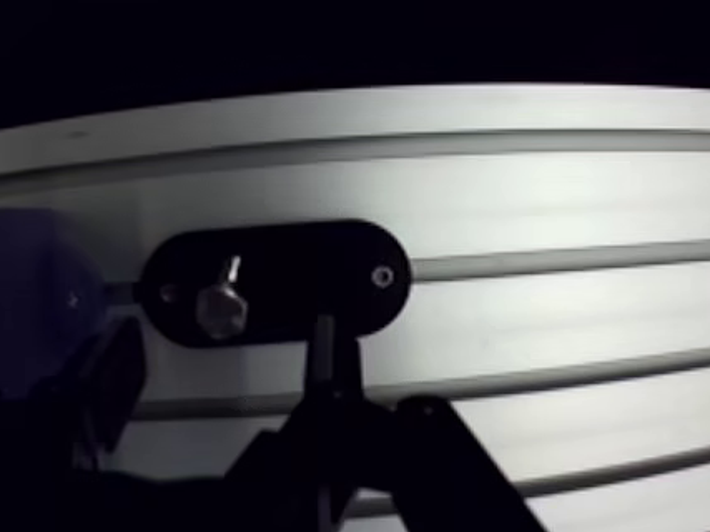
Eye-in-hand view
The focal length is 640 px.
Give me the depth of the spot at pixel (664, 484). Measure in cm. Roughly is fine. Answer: ~27 cm
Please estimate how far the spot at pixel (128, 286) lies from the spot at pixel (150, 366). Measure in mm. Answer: ~35 mm
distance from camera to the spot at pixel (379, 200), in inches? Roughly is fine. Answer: ~10 in
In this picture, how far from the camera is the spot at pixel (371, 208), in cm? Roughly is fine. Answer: ~25 cm
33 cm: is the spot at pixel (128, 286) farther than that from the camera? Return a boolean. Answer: false
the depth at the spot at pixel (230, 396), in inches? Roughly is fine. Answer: ~10 in
